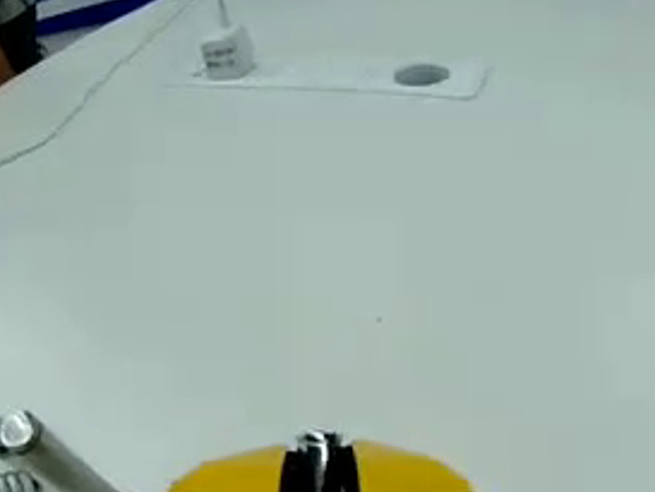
Going by depth from the camera, is the point at 653,354 the nearer one relative to the point at 149,34? Yes or no?
Answer:
yes
In this photo, does the point at 243,198 lie less than 0.15 meters from the point the shot was taken from? Yes or no?
Answer:
no
Quick one: the point at 394,373 or the point at 214,253, which is farther out from the camera?
Answer:
The more distant is the point at 214,253.
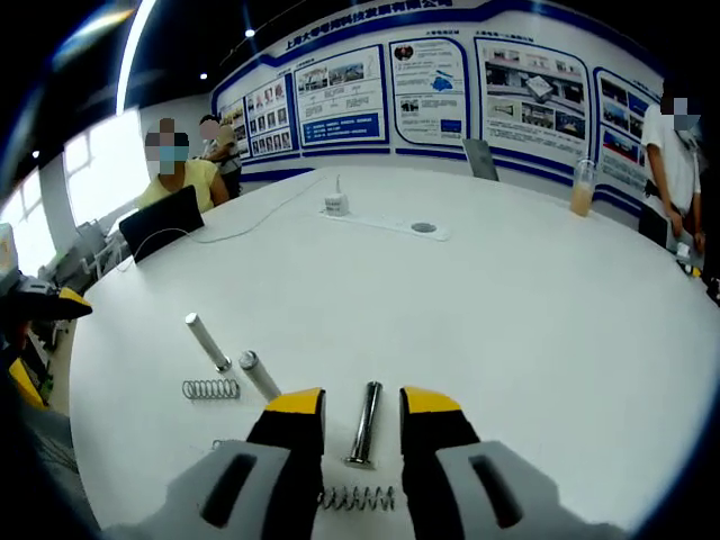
Going by depth from the camera, is the point at 451,357 the nearer one relative to the point at 230,429? Yes or no?
Answer:
no
In this photo, does the point at 266,277 lie less than 0.2 meters from the point the shot was taken from? Yes or no?
Answer:
no
Quick one: the point at 174,365 or the point at 478,231, which is farther out from the camera?
Answer:
The more distant is the point at 478,231.
